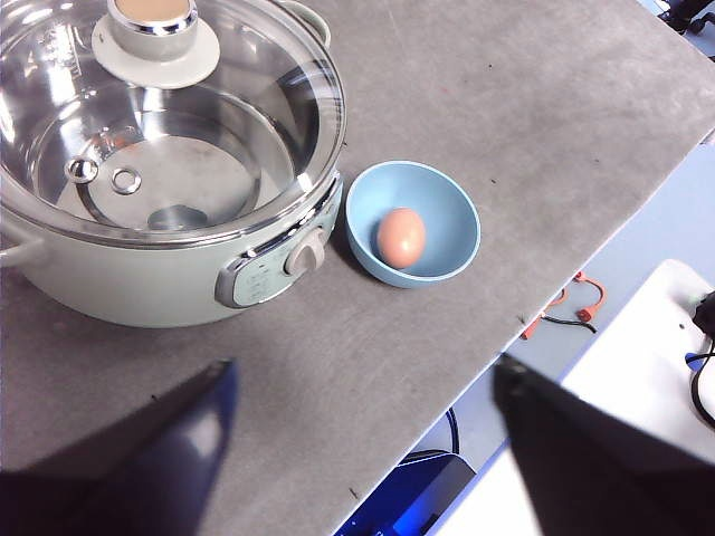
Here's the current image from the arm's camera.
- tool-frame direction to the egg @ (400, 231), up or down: down
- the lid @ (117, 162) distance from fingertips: 35.1 cm
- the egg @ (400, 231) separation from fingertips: 31.8 cm
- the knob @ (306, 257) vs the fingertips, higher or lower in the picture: higher
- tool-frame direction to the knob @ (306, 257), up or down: down
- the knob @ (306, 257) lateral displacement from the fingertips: left: 4.0 cm
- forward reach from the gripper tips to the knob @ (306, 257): 20.6 cm
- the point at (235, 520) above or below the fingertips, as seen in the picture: below
